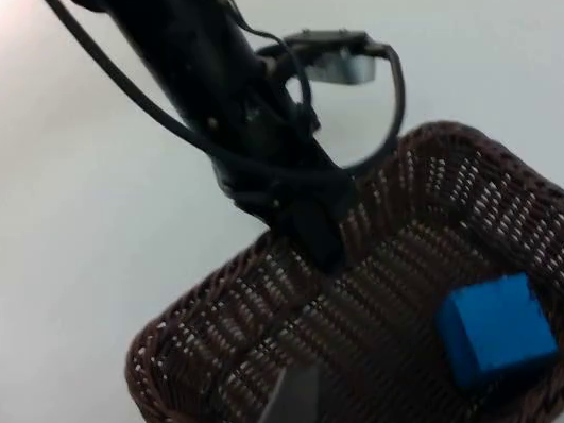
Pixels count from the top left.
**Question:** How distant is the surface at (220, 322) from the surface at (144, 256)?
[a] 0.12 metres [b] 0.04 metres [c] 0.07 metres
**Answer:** a

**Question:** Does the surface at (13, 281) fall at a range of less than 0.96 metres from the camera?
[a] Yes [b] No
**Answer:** a

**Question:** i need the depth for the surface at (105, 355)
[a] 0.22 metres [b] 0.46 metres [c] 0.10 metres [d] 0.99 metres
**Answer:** b

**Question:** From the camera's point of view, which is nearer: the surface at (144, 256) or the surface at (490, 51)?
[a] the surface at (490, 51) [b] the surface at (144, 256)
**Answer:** b

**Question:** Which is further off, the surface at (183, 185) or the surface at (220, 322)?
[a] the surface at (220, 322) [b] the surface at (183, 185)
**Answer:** b

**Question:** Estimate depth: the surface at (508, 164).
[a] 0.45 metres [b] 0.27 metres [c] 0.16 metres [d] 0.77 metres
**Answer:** a

